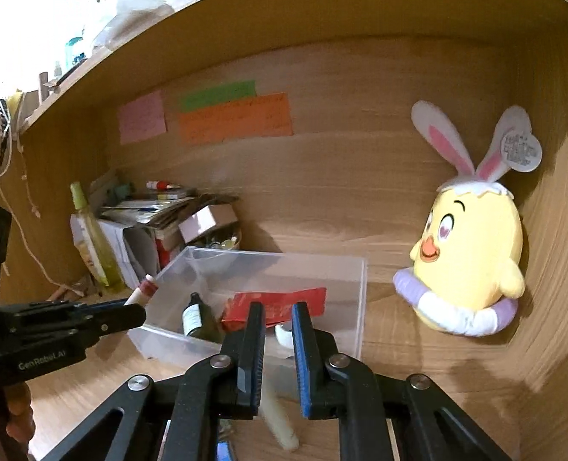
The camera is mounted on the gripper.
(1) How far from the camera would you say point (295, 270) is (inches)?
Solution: 13.3
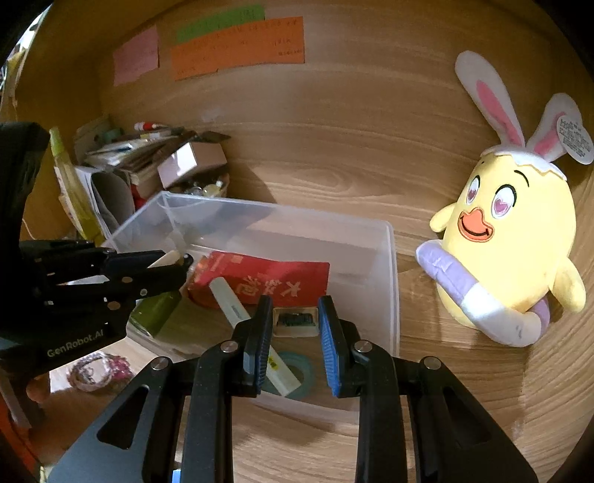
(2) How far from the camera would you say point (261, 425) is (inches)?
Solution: 5.2
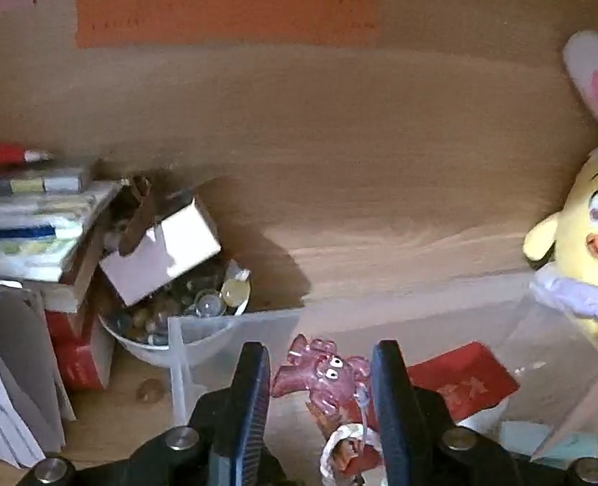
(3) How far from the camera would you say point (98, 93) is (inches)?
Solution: 10.5
